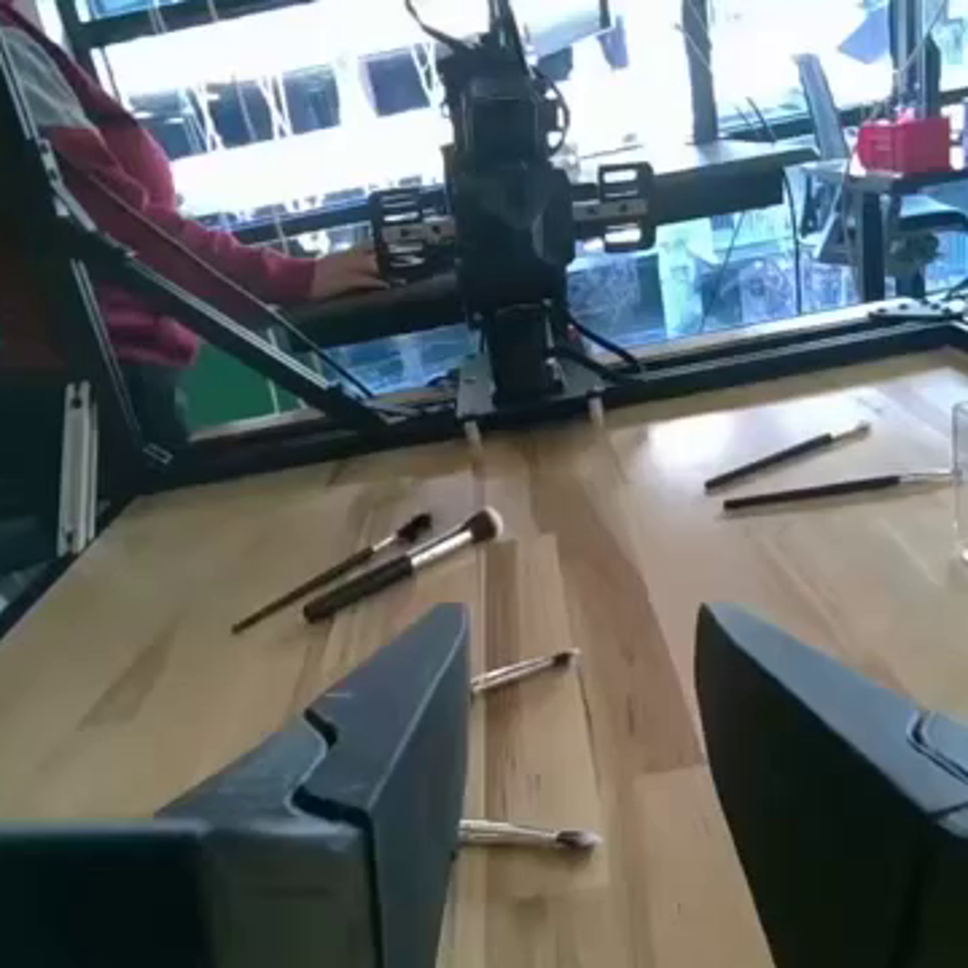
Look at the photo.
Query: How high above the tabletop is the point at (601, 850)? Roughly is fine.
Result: 0 mm
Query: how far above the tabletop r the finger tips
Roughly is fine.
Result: 185 mm
